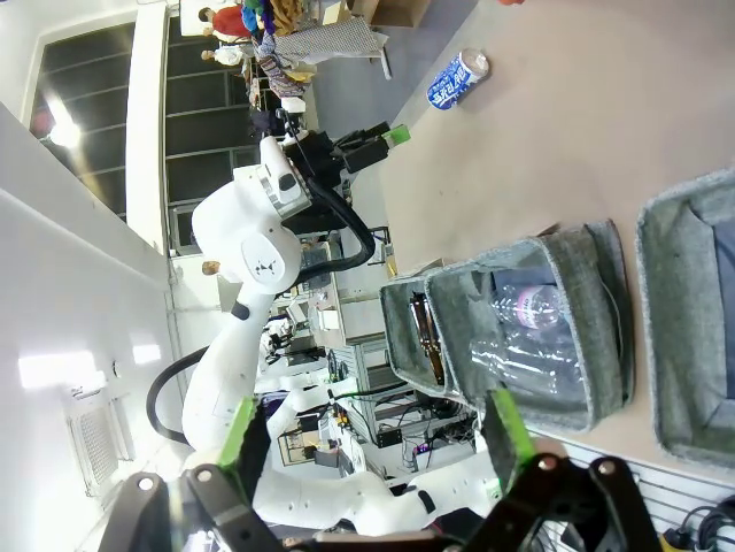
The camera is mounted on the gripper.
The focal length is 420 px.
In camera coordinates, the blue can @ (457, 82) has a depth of 0.574 m.
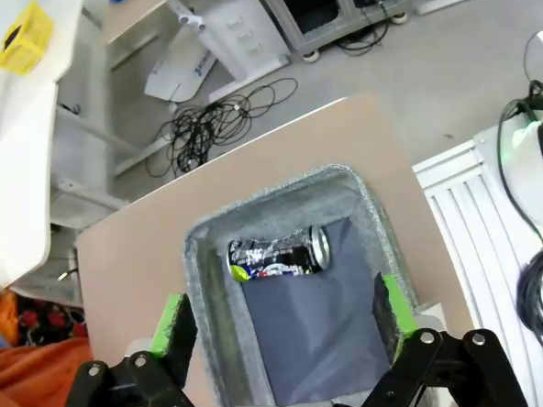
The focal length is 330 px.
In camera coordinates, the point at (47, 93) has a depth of 0.859 m.
